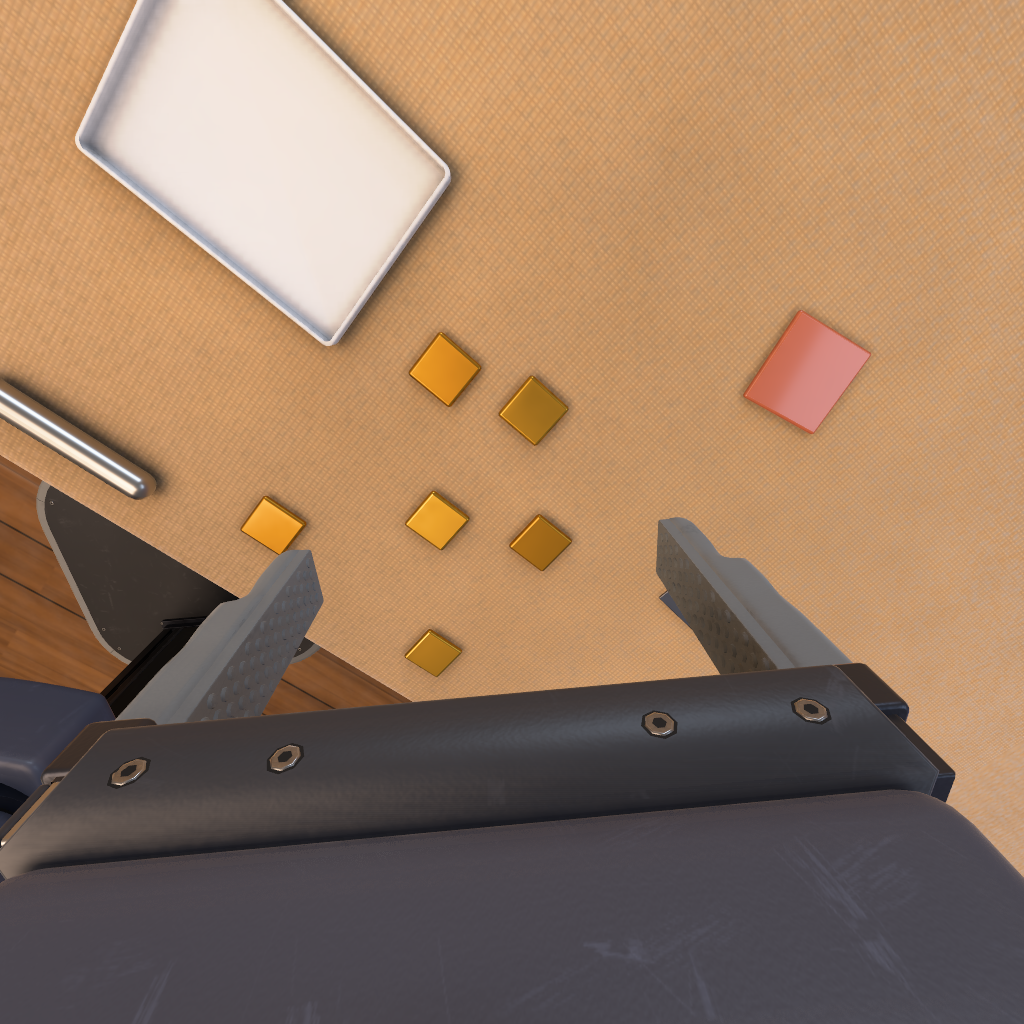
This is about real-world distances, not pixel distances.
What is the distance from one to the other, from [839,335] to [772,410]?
0.221 feet

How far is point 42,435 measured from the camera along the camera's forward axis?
355 mm

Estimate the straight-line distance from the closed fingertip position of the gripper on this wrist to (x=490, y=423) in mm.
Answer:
239

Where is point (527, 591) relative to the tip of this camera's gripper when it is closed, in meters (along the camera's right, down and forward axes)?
(0.022, 0.056, 0.284)

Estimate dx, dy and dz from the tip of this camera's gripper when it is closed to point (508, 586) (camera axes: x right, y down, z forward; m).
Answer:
(0.005, 0.051, 0.281)

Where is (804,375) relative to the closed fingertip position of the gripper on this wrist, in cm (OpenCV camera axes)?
(22.9, -11.9, 21.3)

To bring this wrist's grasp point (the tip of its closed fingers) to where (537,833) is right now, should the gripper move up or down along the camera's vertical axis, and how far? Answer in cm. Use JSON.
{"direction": "down", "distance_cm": 1.9}

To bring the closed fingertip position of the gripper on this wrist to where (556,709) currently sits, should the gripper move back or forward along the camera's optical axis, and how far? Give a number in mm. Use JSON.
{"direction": "back", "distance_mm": 92}

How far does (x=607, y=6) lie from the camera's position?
0.292 metres

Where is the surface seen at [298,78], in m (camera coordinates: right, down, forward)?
(-0.128, -0.260, 0.297)

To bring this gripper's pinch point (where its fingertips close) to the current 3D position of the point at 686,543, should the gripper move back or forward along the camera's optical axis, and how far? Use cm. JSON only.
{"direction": "back", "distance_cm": 2.0}

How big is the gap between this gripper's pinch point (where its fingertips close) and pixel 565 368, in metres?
0.248

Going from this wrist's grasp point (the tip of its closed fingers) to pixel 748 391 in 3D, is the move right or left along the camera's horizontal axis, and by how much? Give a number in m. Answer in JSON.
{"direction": "right", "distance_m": 0.189}

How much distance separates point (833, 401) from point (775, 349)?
0.066 metres

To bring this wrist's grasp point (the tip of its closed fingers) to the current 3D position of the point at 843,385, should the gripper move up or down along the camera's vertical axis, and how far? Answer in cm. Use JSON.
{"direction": "up", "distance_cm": 11.3}

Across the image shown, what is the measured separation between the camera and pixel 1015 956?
41 mm

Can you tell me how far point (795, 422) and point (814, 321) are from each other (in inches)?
2.92

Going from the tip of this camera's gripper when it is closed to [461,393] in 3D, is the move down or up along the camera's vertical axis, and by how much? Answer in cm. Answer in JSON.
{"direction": "up", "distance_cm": 10.5}

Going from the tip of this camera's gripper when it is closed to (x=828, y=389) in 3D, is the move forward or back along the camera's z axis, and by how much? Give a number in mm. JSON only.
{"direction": "forward", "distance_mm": 218}

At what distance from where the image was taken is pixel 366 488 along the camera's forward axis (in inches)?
15.85
